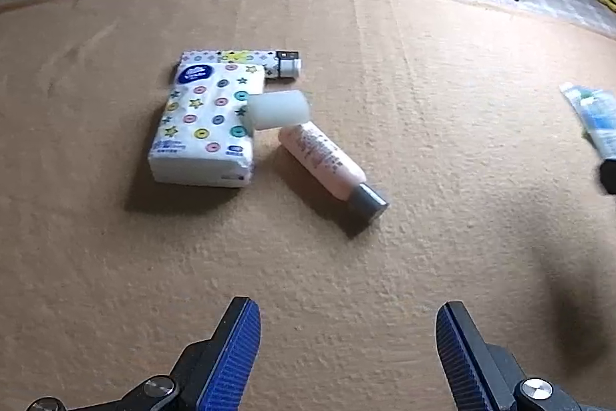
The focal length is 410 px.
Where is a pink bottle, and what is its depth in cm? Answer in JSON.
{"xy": [340, 175], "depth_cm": 21.2}
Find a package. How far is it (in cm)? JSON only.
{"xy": [203, 145], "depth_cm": 19.5}
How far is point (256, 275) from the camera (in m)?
0.20
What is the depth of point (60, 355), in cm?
15.5
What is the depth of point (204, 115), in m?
0.20
